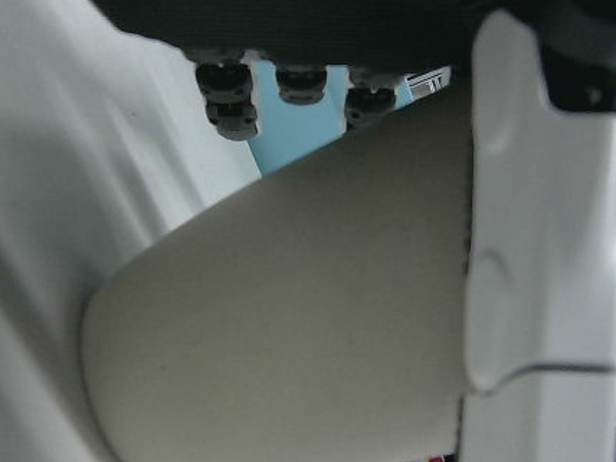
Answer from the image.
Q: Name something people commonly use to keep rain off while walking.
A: An umbrella
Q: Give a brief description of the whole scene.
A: A large, smooth beige object fills much of the middle of this blurry close-up, with a pale grey-white surface to its left. Dark, knobbly parts hang down from the top in front of a light blue area, and a glossy white piece runs down the right side.
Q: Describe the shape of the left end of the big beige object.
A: Rounded and smoothly curved
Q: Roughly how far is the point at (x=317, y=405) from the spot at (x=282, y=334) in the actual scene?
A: around 1.4 cm
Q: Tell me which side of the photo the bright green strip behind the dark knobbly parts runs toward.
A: The strip behind the dark knobbly parts is light blue, not bright green, and it runs toward the upper right.
